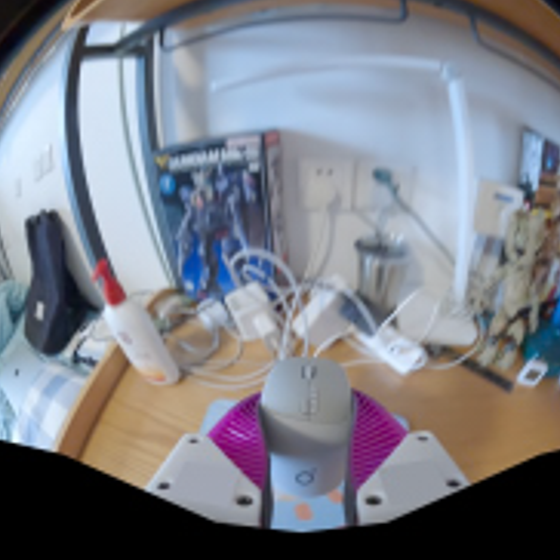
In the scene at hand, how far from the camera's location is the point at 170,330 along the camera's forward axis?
1.515 feet

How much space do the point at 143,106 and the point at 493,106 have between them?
584mm

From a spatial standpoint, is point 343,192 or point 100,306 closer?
point 343,192

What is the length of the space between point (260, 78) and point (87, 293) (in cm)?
87.2

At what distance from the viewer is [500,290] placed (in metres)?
0.318

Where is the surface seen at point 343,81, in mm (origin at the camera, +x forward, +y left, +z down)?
(311, -86, -297)

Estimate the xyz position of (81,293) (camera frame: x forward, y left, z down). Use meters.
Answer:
(0.780, 0.732, 0.043)

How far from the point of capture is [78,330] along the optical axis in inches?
26.48

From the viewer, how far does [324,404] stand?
11.9 centimetres

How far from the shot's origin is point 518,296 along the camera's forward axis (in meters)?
0.285

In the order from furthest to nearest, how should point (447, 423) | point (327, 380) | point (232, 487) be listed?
1. point (447, 423)
2. point (327, 380)
3. point (232, 487)

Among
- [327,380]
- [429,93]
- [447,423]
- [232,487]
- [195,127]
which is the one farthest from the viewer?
[195,127]

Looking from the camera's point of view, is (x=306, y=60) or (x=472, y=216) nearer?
(x=306, y=60)

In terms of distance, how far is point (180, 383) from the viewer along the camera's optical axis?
36.6cm

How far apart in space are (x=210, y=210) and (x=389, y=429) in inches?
14.75

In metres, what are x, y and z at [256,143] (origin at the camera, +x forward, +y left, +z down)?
(0.322, 0.033, -0.180)

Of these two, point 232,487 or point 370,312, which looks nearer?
point 232,487

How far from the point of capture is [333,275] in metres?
0.497

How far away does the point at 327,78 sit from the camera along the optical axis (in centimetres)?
31.3

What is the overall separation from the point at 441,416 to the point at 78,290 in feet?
3.554

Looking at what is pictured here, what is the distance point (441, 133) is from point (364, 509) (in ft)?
1.483

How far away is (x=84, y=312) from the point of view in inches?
29.56

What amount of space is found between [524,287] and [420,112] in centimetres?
31.4
